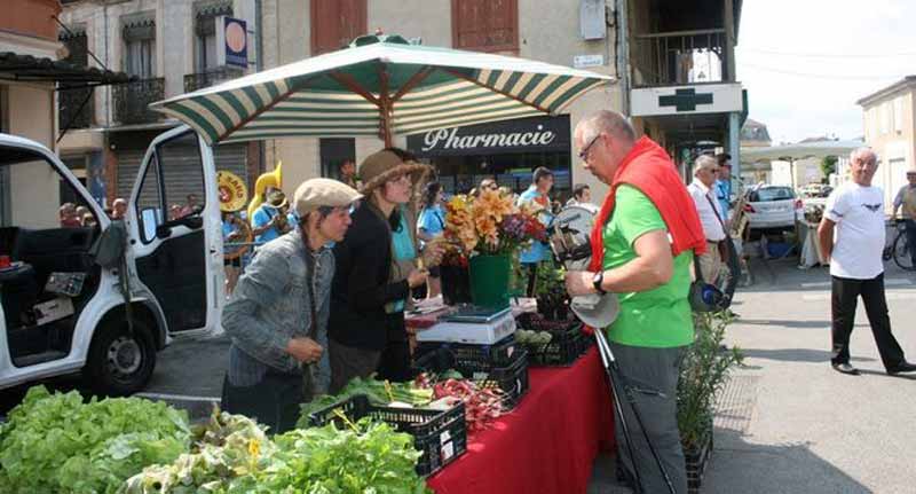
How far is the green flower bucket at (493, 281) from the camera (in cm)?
460.2
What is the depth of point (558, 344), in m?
4.426
